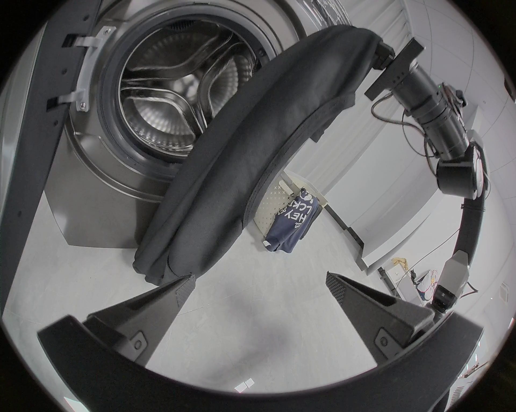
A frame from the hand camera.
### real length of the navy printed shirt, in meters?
0.329 m

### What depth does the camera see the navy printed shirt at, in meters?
0.635 m

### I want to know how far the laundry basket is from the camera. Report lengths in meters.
0.737 m

